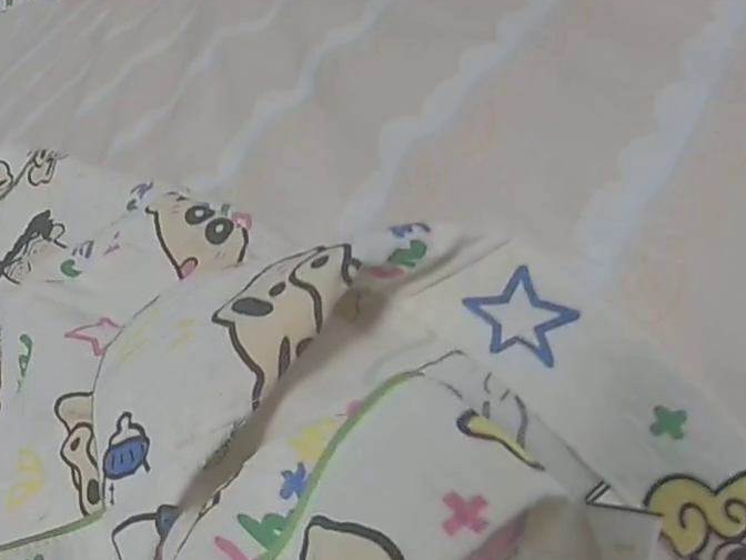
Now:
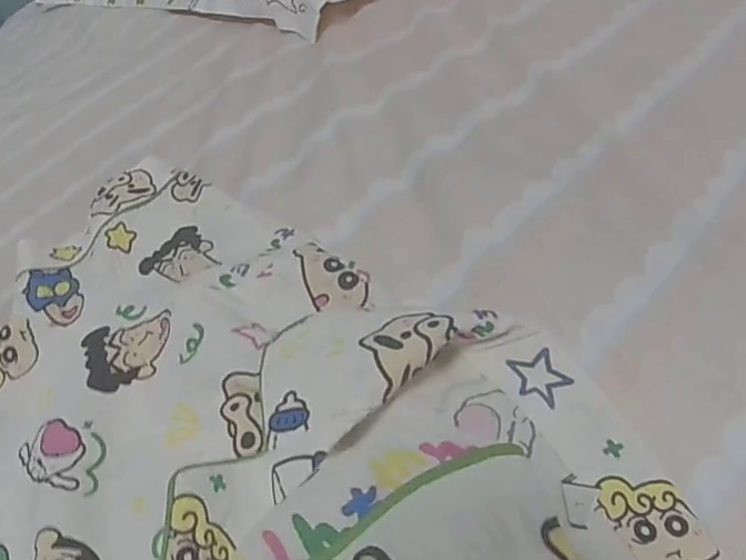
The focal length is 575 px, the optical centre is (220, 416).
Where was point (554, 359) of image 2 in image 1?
[540, 282]
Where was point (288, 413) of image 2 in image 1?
[123, 448]
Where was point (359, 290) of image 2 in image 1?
[235, 241]
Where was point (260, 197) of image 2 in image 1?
[126, 156]
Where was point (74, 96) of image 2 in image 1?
out of view
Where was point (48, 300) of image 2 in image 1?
out of view
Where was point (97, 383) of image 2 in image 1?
out of view
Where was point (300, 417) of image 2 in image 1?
[138, 451]
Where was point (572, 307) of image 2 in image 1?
[557, 198]
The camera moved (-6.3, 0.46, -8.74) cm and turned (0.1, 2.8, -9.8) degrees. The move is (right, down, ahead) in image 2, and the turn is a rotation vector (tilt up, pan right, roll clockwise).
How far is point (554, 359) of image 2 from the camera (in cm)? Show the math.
Match in image 1: (540, 282)
Lens distortion: too large to triangulate
Depth ≈ 22.0 cm
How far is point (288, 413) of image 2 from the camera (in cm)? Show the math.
Match in image 1: (123, 448)
Lens distortion: small
With the camera's turn undone = (123, 448) rotated by (-0.1, -2.8, 9.8) degrees = (90, 430)
Disparity in x = 90 − 288 = -198 px
Pixels from centre = 90 − 220 = -130 px
Depth = (focal length × move right − pixels from centre × move ahead) ÷ disparity = (575 × (-6.3) − (-130) × (-8.74)) ÷ (-198) = (-3622.5 − 1136.2) ÷ (-198) = -4758.7 ÷ (-198) = 24.0 cm
